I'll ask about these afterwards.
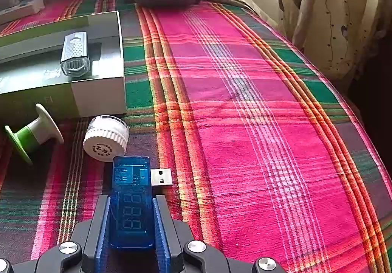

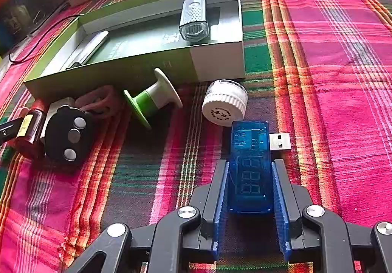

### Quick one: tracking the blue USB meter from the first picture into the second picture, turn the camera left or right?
right

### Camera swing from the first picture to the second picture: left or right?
left

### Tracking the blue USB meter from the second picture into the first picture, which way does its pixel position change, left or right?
left

